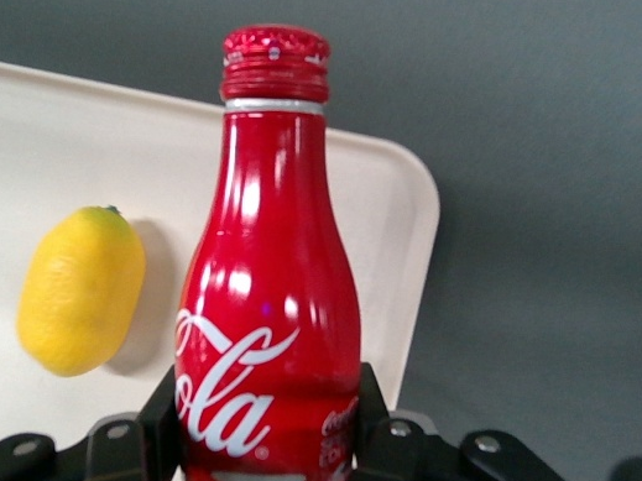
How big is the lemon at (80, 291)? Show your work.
True size ≈ 7.4 cm
Edges: (55, 372), (107, 207)
Apparent size = √((107 - 55)² + (372 - 207)²) = 173 px
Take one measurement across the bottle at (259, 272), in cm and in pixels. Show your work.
True size ≈ 4.0 cm
Edges: (188, 272), (350, 272)
Apparent size = 350 - 188 = 162 px
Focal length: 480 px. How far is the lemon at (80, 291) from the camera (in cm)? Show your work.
Depth = focal length × true size / apparent size = 480 × 7.4 / 173 = 20.5 cm
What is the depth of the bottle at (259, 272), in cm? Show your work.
Depth = focal length × true size / apparent size = 480 × 4.0 / 162 = 11.9 cm
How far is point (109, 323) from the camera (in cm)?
20.9
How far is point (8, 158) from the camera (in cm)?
26.0
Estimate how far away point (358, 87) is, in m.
0.246
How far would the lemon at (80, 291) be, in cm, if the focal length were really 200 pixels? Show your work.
Depth = focal length × true size / apparent size = 200 × 7.4 / 173 = 8.6 cm
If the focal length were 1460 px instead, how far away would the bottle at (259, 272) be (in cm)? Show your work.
Depth = focal length × true size / apparent size = 1460 × 4.0 / 162 = 36.0 cm
